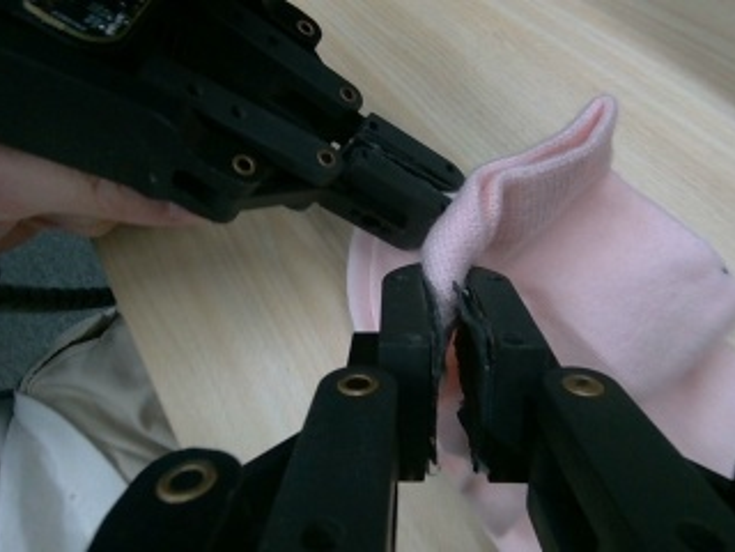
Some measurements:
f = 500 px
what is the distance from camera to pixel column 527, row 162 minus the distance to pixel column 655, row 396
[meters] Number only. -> -0.02
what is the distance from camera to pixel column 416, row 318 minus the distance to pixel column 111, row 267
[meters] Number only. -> -0.12
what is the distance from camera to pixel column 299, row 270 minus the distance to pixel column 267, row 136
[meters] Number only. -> 0.06
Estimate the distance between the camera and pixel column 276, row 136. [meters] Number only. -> 0.12
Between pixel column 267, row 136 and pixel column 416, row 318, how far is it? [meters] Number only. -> 0.06
